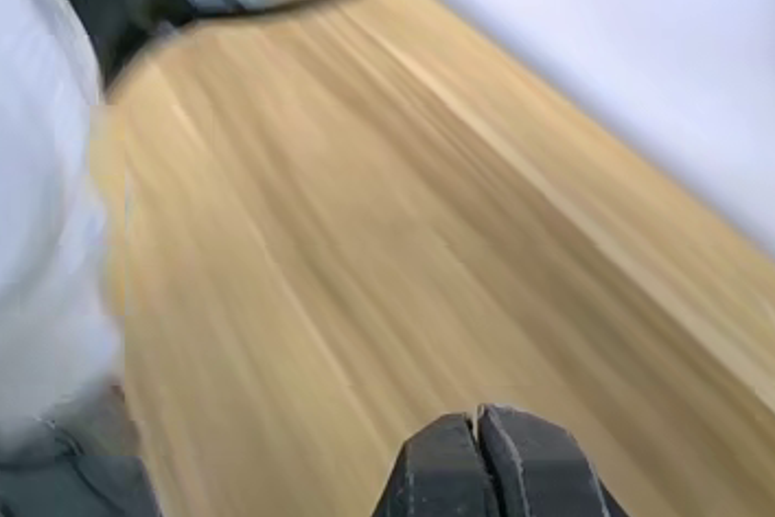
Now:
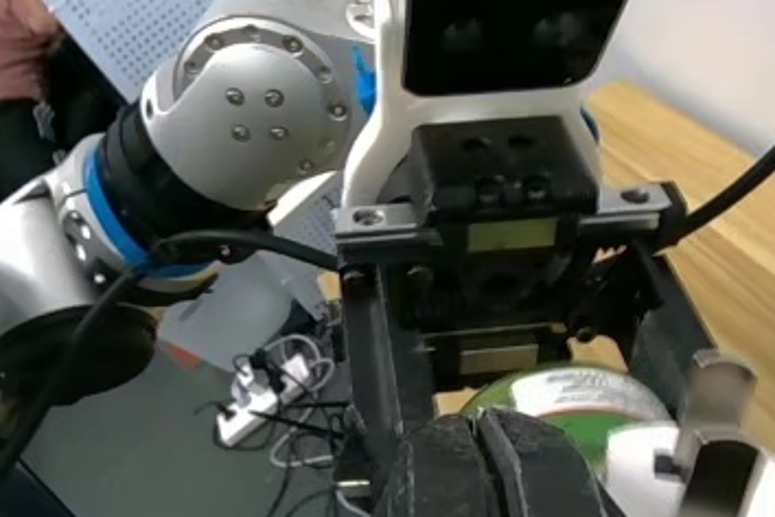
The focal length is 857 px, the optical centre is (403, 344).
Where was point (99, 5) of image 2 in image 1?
out of view
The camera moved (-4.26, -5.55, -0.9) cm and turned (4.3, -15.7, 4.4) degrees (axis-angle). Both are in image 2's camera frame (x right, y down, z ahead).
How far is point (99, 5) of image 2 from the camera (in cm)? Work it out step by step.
In image 1: out of view, so can't triangulate
Estimated depth ≈ 130.7 cm
